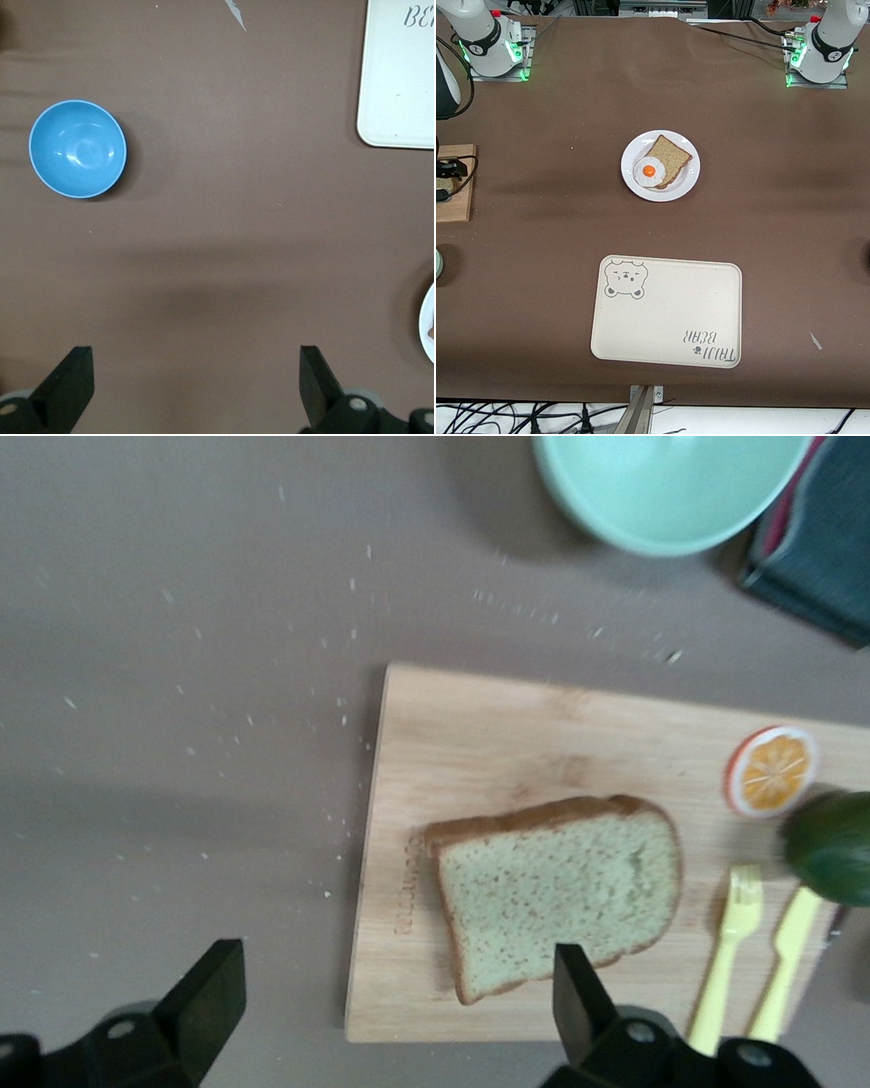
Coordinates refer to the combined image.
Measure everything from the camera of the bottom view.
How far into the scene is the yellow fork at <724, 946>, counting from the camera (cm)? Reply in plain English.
The range from the camera to the yellow fork at <724, 946> is 34.5 centimetres.

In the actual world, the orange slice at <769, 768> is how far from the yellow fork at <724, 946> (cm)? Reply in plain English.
The vector from the orange slice at <769, 768> to the yellow fork at <724, 946> has a length of 12.6 centimetres.

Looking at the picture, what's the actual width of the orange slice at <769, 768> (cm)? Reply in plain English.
The orange slice at <769, 768> is approximately 6.0 centimetres in width.

